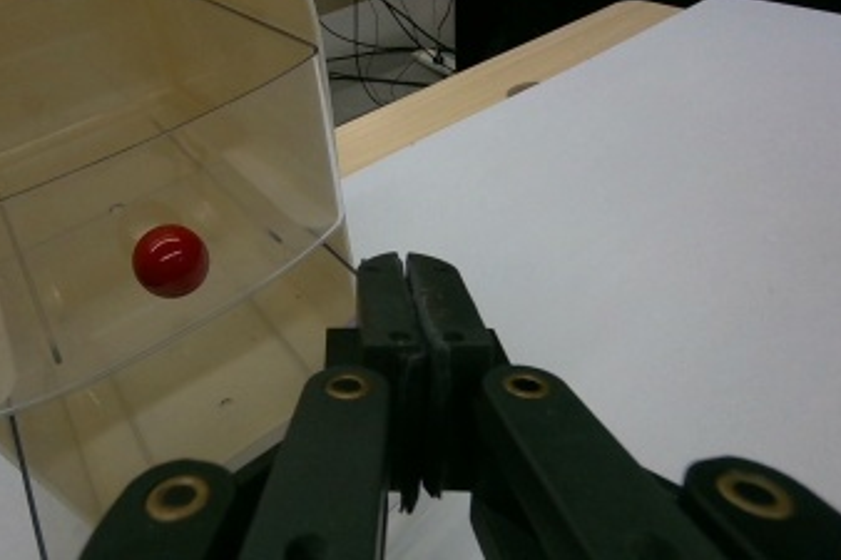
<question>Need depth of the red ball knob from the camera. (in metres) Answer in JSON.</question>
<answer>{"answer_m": 0.126}</answer>
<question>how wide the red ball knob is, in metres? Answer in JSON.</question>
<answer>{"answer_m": 0.017}</answer>
